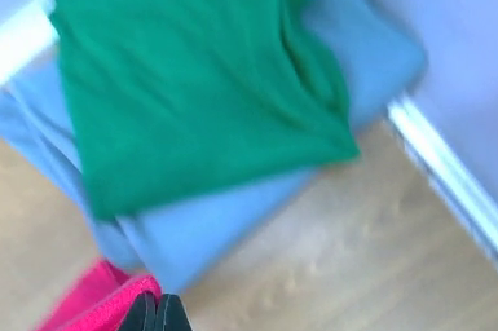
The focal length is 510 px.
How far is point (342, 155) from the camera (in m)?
0.36
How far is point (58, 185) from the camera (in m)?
0.43
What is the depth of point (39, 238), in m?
0.45
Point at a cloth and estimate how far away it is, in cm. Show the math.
Position in the image: (199, 88)
Edge pixels: (66, 97), (311, 36)
Size in the image = √((311 - 66)² + (97 - 36)²) = 252 px
Actual size ≈ 18.2 cm
Distance from the camera = focal length × actual size / size in the image = 510 × 18.2 / 252 = 36.8 cm
